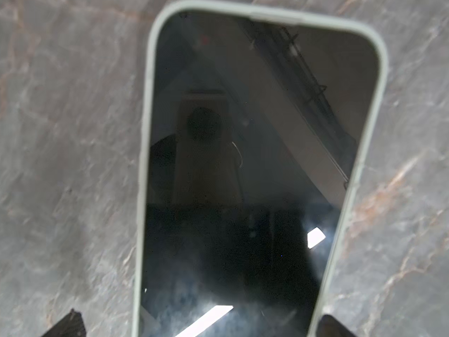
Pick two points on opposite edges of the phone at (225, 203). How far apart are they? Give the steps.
True size ~ 8.4 cm
Edges: (138, 197), (348, 212)
Apparent size = sqrt((348 - 138)**2 + (212 - 197)**2) = 211 px
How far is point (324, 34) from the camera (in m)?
0.080
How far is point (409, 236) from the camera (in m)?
0.097
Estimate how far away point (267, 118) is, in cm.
8.5
